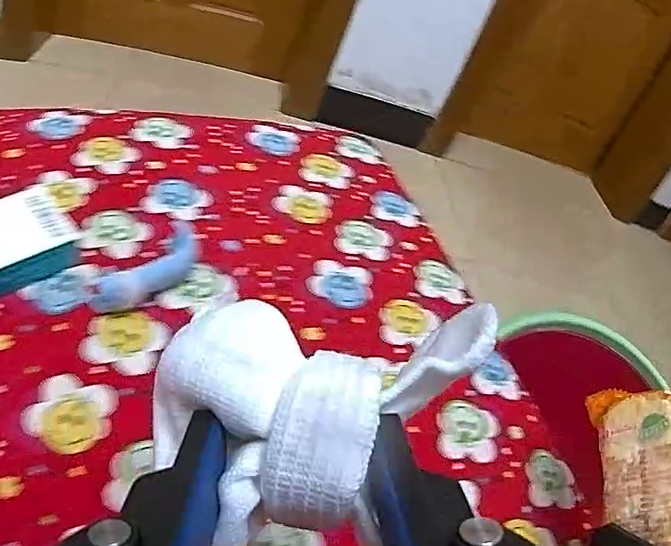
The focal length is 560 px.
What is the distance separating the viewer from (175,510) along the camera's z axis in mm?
79

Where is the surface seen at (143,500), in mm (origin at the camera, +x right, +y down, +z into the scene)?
(-31, 37, 82)

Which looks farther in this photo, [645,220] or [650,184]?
[645,220]

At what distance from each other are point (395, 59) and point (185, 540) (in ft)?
5.216

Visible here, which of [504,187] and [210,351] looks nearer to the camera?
[210,351]

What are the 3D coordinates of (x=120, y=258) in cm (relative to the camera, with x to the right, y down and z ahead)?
(-11.6, -0.8, 28.6)

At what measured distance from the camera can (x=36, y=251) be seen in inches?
9.59

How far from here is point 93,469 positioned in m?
0.203

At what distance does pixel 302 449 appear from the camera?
103mm

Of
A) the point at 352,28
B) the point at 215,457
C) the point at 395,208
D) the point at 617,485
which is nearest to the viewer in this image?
the point at 215,457

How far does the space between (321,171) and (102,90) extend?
124.8 centimetres

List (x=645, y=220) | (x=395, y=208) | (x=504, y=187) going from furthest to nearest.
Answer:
(x=645, y=220) → (x=504, y=187) → (x=395, y=208)

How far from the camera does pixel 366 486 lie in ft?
0.348

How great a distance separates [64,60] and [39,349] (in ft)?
5.027

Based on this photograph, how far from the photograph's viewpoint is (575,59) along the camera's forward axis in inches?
69.96

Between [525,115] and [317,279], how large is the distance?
1854 mm

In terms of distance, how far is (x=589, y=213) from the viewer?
75.42 inches

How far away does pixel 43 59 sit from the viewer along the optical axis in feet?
4.619

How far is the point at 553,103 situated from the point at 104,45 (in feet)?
5.172

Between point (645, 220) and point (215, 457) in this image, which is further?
point (645, 220)

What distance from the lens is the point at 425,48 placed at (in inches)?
58.62

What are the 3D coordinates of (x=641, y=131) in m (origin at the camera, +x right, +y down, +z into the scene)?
(1.201, -0.553, 1.906)

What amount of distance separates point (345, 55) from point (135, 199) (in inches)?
51.58
